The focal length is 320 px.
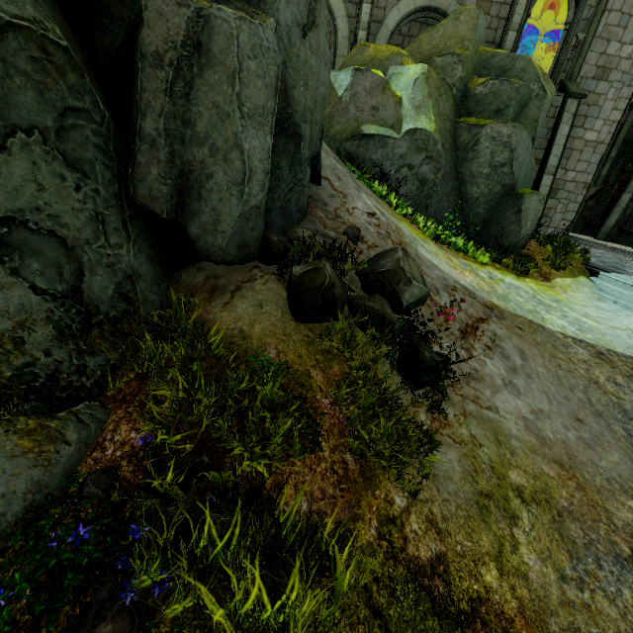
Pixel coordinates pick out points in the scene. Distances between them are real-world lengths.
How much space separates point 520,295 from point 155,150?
28.9 ft

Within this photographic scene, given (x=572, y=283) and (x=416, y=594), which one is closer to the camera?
(x=416, y=594)

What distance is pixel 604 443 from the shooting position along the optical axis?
4703 millimetres

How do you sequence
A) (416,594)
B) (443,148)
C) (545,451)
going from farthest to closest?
1. (443,148)
2. (545,451)
3. (416,594)

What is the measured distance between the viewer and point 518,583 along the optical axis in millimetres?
2896

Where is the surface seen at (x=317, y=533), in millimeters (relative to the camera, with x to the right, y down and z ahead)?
(10, 1456, 2123)

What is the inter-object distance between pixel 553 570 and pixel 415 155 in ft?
32.6

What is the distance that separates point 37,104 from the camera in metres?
2.86

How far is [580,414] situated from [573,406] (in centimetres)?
17

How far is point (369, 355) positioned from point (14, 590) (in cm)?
335

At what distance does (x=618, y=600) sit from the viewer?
9.77ft

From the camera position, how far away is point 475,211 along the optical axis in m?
11.2

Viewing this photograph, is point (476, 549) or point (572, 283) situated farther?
point (572, 283)

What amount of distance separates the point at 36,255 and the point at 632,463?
306 inches

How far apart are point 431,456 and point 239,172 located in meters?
3.76

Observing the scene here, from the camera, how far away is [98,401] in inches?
113

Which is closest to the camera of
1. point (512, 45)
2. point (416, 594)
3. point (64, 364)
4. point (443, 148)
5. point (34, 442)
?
point (34, 442)

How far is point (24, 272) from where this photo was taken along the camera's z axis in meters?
2.88

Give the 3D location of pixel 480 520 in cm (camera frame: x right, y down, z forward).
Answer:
(165, 205, 318)

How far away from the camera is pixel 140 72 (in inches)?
128

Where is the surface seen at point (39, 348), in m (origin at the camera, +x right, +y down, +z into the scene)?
(-2.40, 0.28, 2.74)

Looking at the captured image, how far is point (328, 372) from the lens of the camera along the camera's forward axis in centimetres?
373

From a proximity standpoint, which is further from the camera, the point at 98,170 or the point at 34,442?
the point at 98,170
